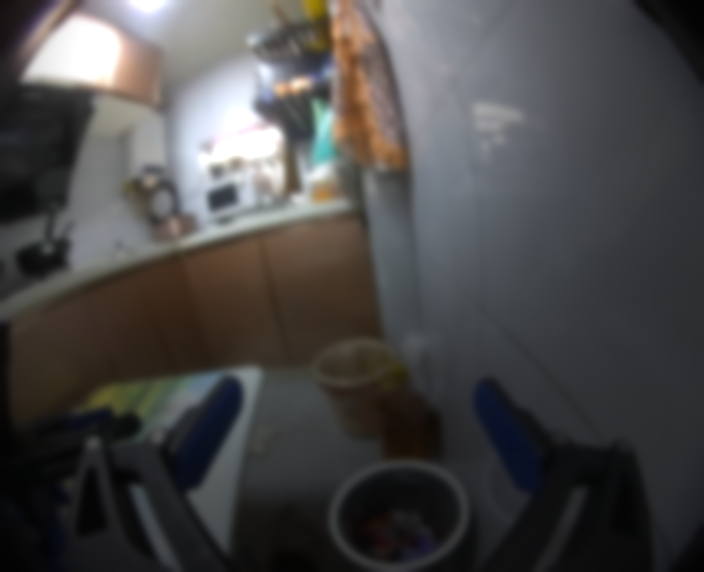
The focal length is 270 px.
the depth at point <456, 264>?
42.6 centimeters
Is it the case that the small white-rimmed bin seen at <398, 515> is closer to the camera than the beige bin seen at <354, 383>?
Yes
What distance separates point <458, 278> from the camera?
42.9 centimeters
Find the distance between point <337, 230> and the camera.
106.2 centimeters
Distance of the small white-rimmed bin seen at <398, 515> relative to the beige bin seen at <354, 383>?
40.1 centimeters
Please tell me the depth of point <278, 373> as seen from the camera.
128.9 centimeters
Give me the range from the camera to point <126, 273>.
75.0 centimeters
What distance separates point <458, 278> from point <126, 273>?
110.4 centimeters
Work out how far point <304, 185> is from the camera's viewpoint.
152.0 centimeters
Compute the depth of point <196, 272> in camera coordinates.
114.3 centimeters
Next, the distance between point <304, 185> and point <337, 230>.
66.3 centimeters
